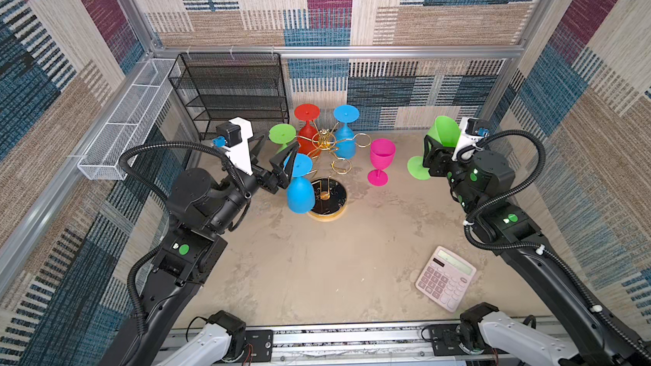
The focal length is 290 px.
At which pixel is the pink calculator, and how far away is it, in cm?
(444, 269), 85.3 cm
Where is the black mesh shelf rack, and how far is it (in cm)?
(212, 88), 109.0 cm
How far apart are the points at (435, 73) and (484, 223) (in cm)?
70.9
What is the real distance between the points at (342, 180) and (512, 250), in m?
0.646
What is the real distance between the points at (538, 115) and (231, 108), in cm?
107.4
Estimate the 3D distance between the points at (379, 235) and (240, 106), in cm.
72.0
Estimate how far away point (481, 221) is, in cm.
51.3
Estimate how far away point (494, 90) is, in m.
1.085
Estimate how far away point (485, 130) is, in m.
0.550
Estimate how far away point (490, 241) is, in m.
0.504
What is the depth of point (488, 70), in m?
1.053
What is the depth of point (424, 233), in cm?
94.5
